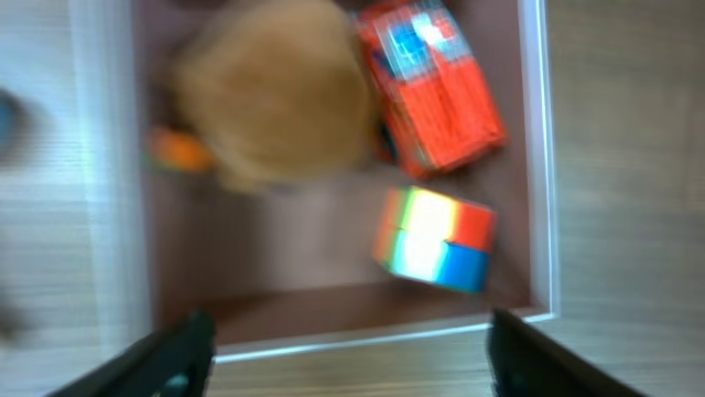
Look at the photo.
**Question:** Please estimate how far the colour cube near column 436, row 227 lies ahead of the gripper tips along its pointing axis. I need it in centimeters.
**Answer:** 10.2 centimeters

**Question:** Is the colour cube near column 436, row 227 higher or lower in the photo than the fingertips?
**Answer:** higher

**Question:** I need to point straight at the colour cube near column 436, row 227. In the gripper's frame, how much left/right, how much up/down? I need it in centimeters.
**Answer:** right: 4.7 centimeters / down: 3.0 centimeters

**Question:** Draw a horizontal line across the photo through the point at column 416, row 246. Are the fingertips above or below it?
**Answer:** below

